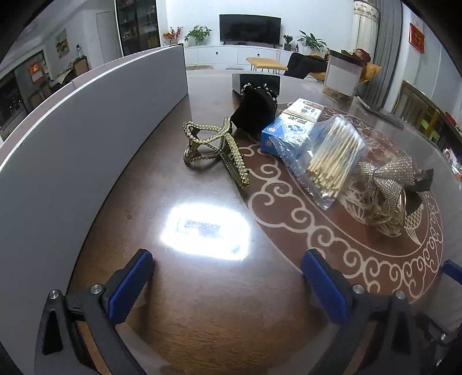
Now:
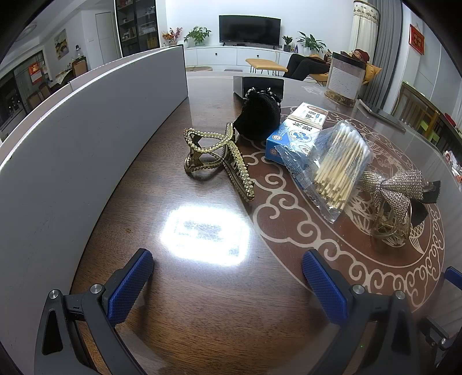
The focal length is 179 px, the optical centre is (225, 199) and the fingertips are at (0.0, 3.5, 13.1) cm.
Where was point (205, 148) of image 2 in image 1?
[203, 139]
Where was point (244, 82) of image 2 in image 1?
[241, 78]
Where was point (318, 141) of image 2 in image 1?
[311, 133]
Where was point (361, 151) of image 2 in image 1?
[356, 144]
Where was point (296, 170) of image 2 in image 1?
[289, 159]
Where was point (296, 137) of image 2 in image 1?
[291, 129]
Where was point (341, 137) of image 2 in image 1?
[335, 130]
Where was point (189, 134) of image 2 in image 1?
[188, 126]
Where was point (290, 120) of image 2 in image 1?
[286, 114]
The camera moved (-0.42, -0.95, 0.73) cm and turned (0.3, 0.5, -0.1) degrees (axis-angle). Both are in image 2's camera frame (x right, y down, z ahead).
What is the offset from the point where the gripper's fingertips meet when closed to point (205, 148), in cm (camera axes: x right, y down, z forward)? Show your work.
Match in image 1: (203, 139)
Lens distortion: small
Corrected for the turn = (203, 139) rotated by (-0.3, -0.5, 0.1) degrees = (202, 140)
Parallax in y = 140 - 148 = -8 px, too small to triangulate
Estimated depth ≈ 14.1 cm
Right of the camera ≈ -1.6 cm
Down from the camera ≈ -4.2 cm
From the fingertips = (right, down, depth) - fingertips = (-1.6, -4.2, 14.1) - (0.0, 3.5, 13.1) = (-1.6, -7.7, 1.0) cm
Between the fingers? no
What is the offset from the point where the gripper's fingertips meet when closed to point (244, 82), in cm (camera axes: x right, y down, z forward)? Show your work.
Match in image 1: (241, 78)
Lens distortion: too large to triangulate
Estimated depth ≈ 19.6 cm
Right of the camera ≈ 2.4 cm
Down from the camera ≈ -15.4 cm
From the fingertips = (right, down, depth) - fingertips = (2.4, -15.4, 19.6) - (0.0, 3.5, 13.1) = (2.4, -18.9, 6.5) cm
Between the fingers? no
